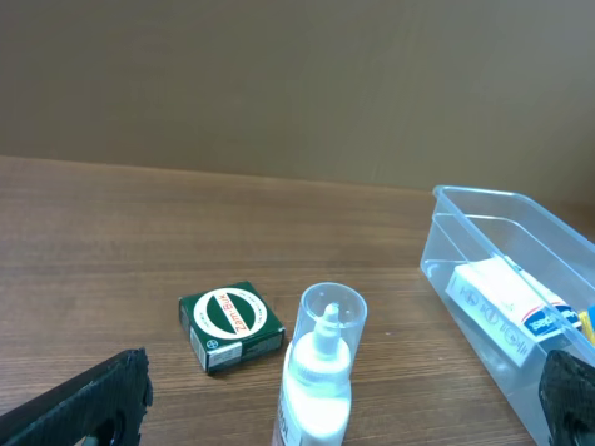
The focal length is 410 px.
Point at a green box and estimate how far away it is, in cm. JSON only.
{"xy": [231, 325], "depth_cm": 31.2}
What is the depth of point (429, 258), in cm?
46.5
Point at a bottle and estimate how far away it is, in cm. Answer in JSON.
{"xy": [315, 402], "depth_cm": 17.9}
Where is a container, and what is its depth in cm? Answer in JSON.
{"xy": [515, 237], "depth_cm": 49.4}
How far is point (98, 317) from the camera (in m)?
0.321
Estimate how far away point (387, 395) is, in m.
0.315
